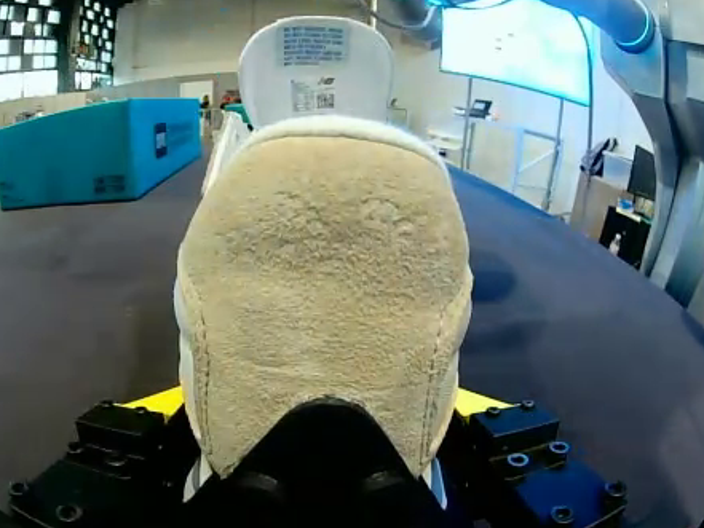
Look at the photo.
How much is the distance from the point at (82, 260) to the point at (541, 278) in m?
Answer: Somewhere around 0.417m.
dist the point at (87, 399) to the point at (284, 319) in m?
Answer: I get 0.130m.
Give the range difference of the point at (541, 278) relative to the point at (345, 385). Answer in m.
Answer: That's about 0.213m.
